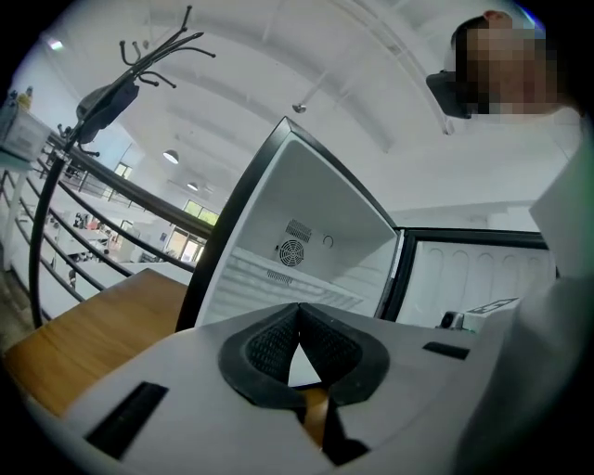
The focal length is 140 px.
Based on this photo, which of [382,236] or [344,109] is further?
[344,109]

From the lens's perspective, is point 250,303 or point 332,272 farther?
point 332,272

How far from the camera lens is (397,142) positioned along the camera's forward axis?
2586 mm

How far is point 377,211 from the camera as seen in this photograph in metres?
0.38

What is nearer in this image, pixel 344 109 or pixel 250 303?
pixel 250 303

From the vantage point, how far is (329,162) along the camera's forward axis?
0.29 metres

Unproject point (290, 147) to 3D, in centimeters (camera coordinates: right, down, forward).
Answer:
(-1.7, -18.7, 26.0)

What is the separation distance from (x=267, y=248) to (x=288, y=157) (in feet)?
0.81

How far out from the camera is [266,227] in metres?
0.39

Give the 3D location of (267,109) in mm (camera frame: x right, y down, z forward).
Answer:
(-779, -3277, 2832)

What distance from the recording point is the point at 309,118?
289.3cm

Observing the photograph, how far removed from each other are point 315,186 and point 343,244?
0.28m

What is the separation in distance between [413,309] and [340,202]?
0.42 metres

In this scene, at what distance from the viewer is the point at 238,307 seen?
0.34 m

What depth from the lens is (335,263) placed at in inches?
20.65

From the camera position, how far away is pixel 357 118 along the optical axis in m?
2.46

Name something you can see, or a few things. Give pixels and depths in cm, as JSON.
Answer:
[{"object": "fridge", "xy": [305, 250], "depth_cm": 45.8}]

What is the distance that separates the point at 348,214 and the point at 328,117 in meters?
3.68
